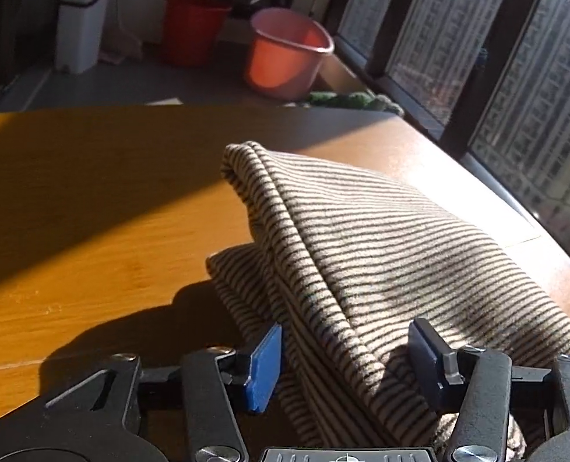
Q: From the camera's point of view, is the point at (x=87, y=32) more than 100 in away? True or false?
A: false
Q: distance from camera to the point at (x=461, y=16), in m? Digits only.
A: 1.431
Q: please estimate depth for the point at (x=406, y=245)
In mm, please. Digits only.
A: 169
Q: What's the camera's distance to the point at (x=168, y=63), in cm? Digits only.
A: 201.5
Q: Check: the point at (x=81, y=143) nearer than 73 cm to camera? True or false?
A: true
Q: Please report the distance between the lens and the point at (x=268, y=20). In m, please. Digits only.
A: 2.056
